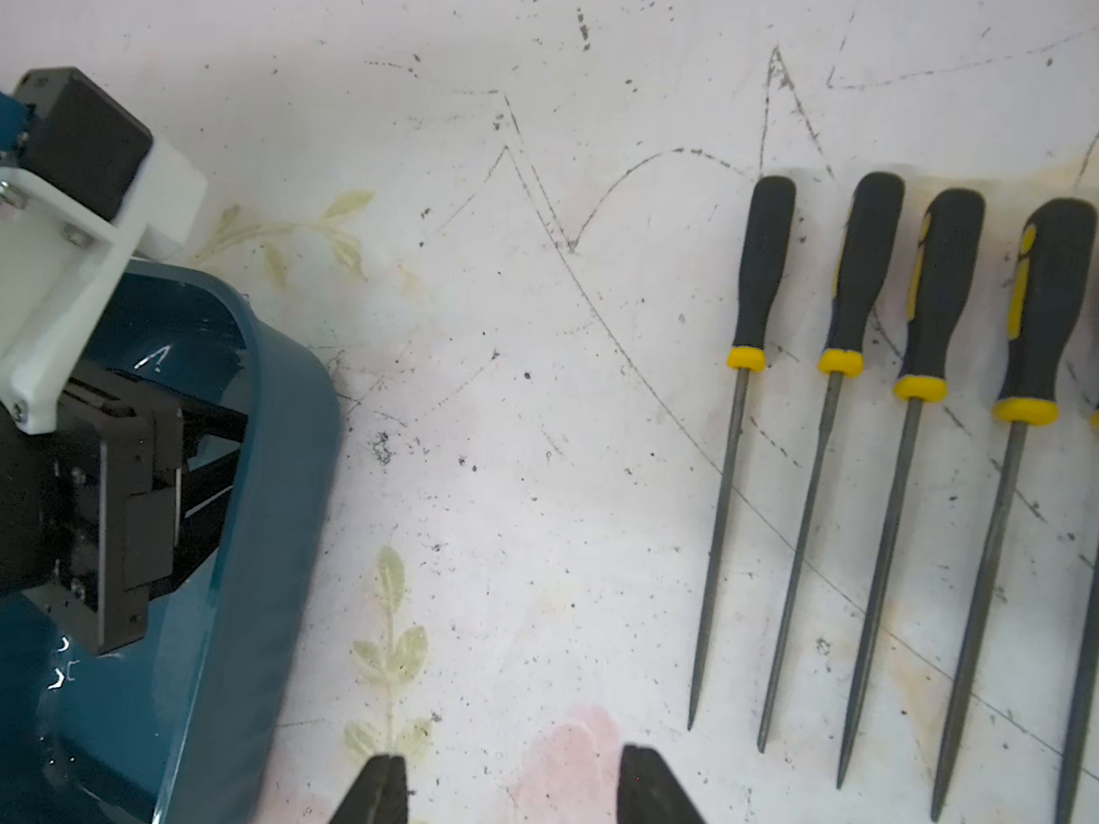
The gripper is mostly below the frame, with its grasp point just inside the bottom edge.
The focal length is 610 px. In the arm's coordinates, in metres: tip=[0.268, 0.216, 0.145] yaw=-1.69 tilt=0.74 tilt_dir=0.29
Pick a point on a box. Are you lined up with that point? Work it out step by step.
Box: at (248, 564)
Going straight down, the gripper lands at: (637, 669)
Offset right in the picture ≈ -0.126 m
Offset up in the picture ≈ 0.033 m
Picture right, in the arm's axes = (cos(yaw), sin(yaw)) = (cos(-1.69), sin(-1.69)) = (-0.119, -0.993)
Picture up, in the arm's axes = (-sin(yaw), cos(yaw)) = (0.993, -0.119)
Move = offset right × picture right + offset up × picture up = -0.126 × (-0.119, -0.993) + 0.033 × (0.993, -0.119) = (0.048, 0.121) m
New position = tip + move = (0.268, 0.216) + (0.048, 0.121) = (0.316, 0.337) m
Distance to move = √(0.048² + 0.121²) = 0.130 m
Lined up (within 0.02 m)? 0.130 ≥ 0.02, so no
